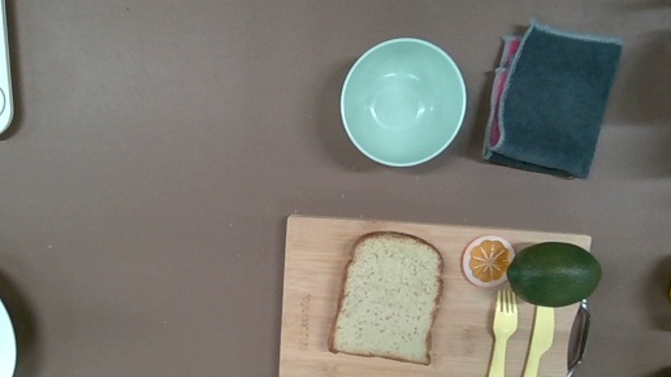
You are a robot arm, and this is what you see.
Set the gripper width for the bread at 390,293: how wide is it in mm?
Probably around 110 millimetres.
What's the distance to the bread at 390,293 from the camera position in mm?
Roughly 565 millimetres.
